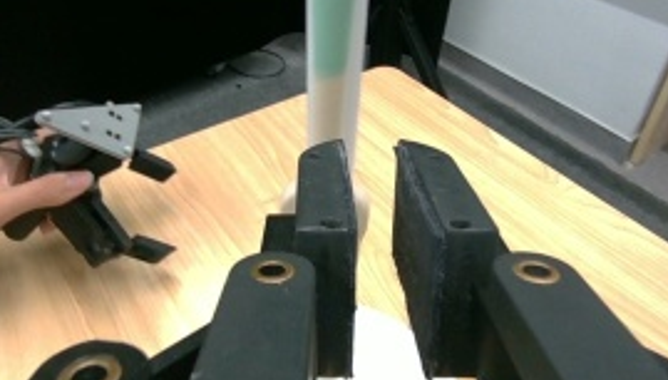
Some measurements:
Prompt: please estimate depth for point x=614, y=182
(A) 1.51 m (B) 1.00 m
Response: (A) 1.51 m

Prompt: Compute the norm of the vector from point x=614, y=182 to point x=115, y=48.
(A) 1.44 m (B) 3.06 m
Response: (A) 1.44 m

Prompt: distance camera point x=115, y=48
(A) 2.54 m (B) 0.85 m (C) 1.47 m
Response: (C) 1.47 m

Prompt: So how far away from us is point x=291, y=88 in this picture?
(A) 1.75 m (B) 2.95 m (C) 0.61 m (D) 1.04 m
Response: (A) 1.75 m

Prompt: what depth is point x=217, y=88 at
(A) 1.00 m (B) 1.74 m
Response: (B) 1.74 m

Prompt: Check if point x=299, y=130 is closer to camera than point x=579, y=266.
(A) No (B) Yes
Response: (A) No

